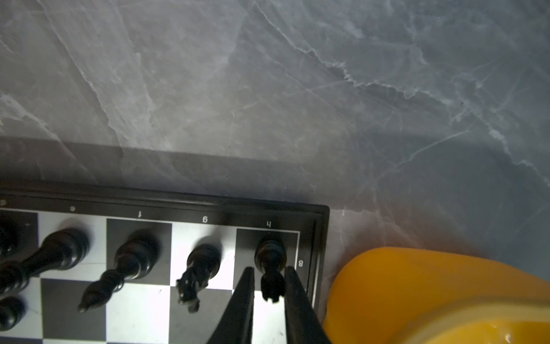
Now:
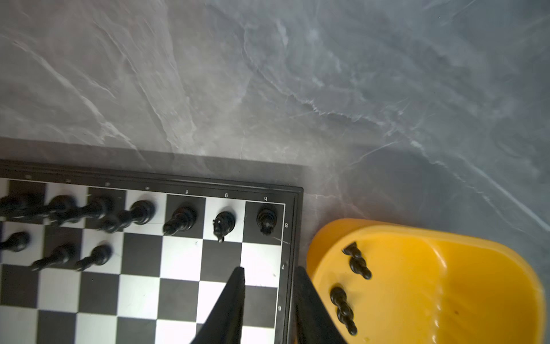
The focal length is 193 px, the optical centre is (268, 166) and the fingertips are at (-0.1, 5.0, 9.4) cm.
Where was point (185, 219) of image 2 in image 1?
[134, 263]
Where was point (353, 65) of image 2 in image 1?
[412, 2]
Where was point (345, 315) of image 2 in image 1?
out of view
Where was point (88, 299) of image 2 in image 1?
out of view
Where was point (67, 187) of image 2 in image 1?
out of view
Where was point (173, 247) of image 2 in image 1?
[124, 299]
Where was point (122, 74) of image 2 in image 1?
[19, 10]
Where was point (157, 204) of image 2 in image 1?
[91, 234]
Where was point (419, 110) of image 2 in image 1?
[508, 81]
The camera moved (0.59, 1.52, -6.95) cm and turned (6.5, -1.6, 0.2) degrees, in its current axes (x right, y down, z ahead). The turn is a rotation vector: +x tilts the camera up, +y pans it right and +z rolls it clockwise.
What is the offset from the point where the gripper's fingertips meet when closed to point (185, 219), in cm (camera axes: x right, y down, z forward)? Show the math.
In image 1: (134, 263)
Lens distortion: small
Corrected for the turn = (134, 263) rotated by (-6.5, 1.6, -0.2) degrees = (134, 290)
Shift in y = 290 - 219 = 71 px
Pixels from centre = 290 - 166 = 124 px
Depth = (focal length * move down - pixels from centre * move ahead) / shift = (193 * 1.52 - 124 * (-6.95)) / 71 = (293.36 - (-861.8)) / 71 = 1155.16 / 71 = 16.3 cm
Right of the camera: about -7.0 cm
Down from the camera: about 4.2 cm
Offset = (right, down, depth) - fingertips = (-7.0, 4.2, 16.3) - (-0.1, 5.0, 9.4) = (-6.9, -0.8, 6.9) cm
Between the fingers? no
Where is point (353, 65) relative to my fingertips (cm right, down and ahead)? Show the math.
In image 1: (412, 2)
Lens distortion: small
Corrected for the turn = (412, 2) rotated by (-6.5, 1.6, -0.2) degrees = (407, 33)
Shift in x = 407 - 353 = 54 px
Pixels from centre = 407 - 268 = 139 px
Depth = (focal length * move right - pixels from centre * move ahead) / shift = (193 * 0.59 - 139 * (-6.95)) / 54 = (113.87 - (-966.05)) / 54 = 1079.92 / 54 = 20.0 cm
Right of the camera: about 8.8 cm
Down from the camera: about -9.8 cm
Offset = (right, down, depth) - fingertips = (8.8, -9.8, 20.0) - (-0.1, 5.0, 9.4) = (8.9, -14.8, 10.6) cm
Between the fingers? no
